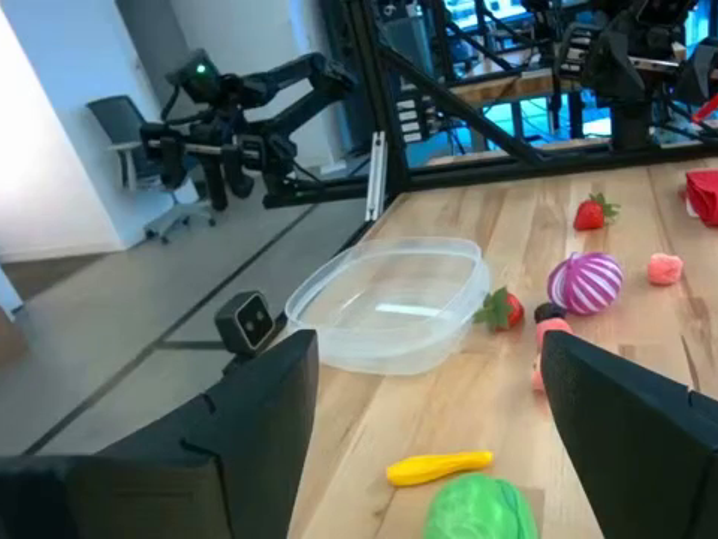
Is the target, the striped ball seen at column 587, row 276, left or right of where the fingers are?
Right, as far as I can tell.

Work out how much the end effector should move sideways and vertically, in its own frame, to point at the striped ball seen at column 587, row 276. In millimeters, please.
Move the gripper 140 mm right and 87 mm down.

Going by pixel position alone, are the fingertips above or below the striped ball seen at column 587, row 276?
In the 2D image, the fingertips are below the striped ball seen at column 587, row 276.

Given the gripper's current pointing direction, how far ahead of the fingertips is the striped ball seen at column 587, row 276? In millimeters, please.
Estimated 267 mm.

